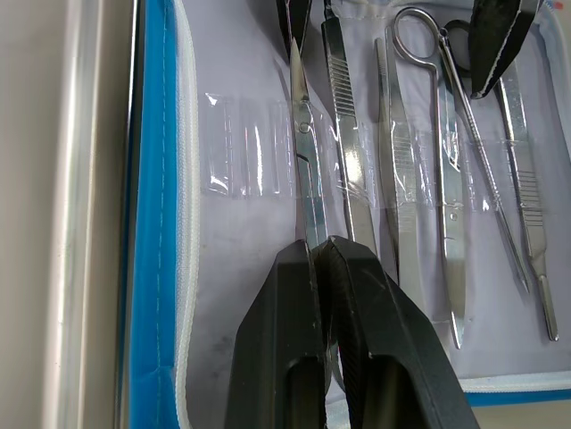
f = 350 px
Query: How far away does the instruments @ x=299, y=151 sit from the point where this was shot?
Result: 11.5 cm.
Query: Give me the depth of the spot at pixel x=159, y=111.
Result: 9.3 cm.
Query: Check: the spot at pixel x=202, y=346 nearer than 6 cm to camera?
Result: Nope.
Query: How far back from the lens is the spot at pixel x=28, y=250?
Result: 11.5 cm.
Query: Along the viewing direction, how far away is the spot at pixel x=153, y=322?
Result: 7.4 cm.
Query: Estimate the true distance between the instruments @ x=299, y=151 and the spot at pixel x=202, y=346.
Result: 6.5 cm.
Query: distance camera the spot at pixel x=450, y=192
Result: 13.0 cm.
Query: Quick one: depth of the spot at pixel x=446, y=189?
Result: 13.0 cm.
